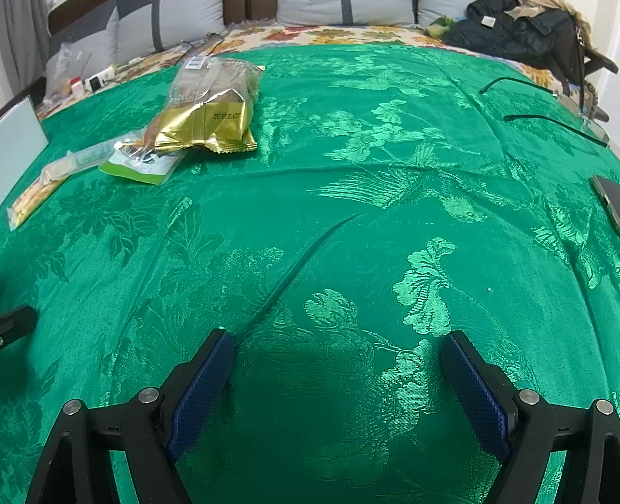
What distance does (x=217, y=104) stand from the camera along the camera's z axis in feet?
0.584

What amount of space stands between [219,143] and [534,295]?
212 mm

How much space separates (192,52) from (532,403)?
1.154 m

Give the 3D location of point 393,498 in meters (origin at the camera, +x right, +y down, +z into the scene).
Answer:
(0.027, 0.088, 0.076)

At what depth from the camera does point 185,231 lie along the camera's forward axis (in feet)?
0.535

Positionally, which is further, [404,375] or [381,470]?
[404,375]

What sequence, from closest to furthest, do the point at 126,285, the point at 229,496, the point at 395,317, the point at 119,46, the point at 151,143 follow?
1. the point at 229,496
2. the point at 395,317
3. the point at 126,285
4. the point at 151,143
5. the point at 119,46

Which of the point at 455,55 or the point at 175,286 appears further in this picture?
the point at 455,55

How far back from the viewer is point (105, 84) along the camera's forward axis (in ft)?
2.594

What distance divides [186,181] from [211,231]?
6.0cm

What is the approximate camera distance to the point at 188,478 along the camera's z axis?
84 mm

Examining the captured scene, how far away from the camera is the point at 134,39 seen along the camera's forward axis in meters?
0.891

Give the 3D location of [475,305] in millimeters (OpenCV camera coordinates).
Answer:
(75, 24, 119)

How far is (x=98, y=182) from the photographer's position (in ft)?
0.710

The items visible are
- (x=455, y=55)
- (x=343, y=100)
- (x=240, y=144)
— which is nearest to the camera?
(x=240, y=144)

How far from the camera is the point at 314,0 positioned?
0.843 m

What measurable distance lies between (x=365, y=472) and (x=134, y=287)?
5.57 inches

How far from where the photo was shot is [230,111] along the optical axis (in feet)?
0.597

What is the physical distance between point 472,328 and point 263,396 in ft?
0.301

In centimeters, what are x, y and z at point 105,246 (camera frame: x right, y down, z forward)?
(-13.6, -0.4, 16.4)

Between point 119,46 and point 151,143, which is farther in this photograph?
point 119,46

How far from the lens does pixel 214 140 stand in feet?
0.613

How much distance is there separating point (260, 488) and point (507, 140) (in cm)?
29.2
